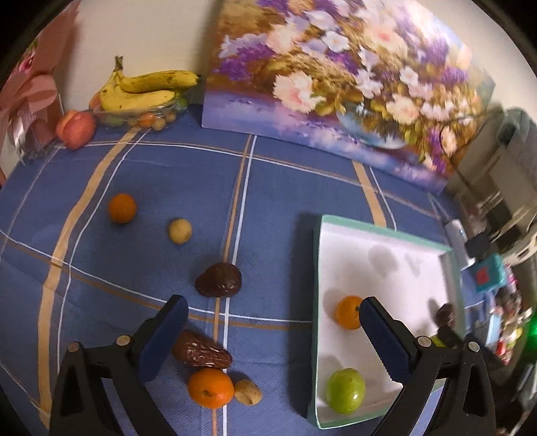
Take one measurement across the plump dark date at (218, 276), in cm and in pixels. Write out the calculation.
Real size ≈ 3.2 cm
Edge pixels: (218, 262), (218, 297)
Size in the image = 297 − 262 = 35 px
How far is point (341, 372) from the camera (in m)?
0.155
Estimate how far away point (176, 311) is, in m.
0.088
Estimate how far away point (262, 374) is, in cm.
16.3
